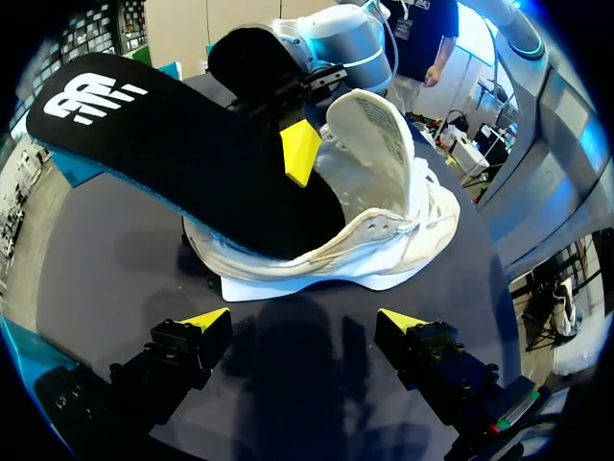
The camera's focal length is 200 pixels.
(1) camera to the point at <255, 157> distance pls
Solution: about 0.098 m
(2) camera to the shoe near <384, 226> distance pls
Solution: about 0.121 m
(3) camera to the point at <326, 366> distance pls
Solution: about 0.158 m
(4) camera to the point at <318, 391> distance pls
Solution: about 0.145 m
